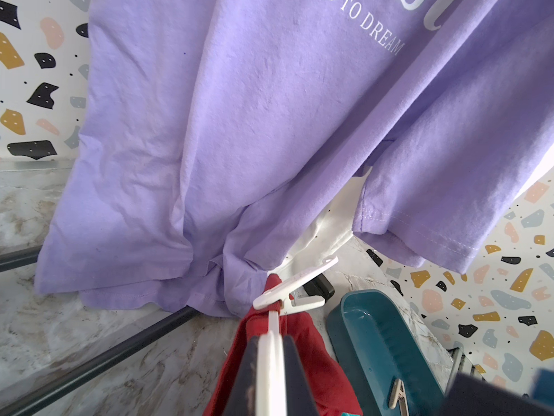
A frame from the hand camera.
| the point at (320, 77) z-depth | 20 cm |
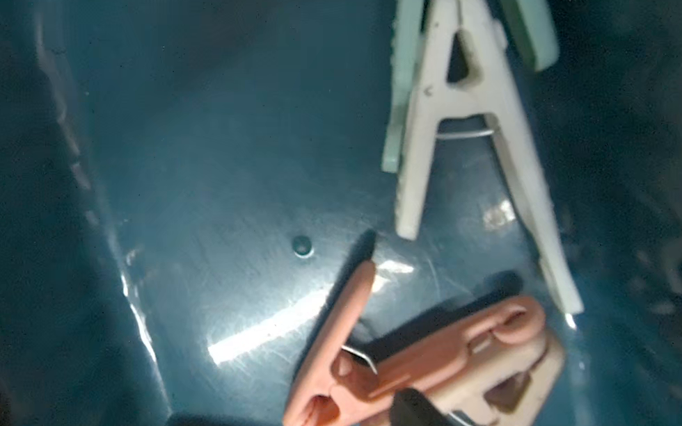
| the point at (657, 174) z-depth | 11 cm |
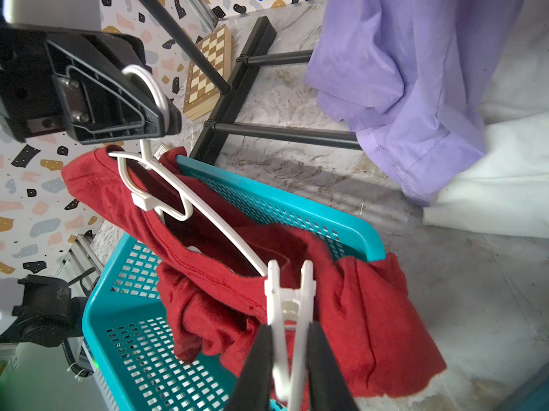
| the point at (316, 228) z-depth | 24 cm |
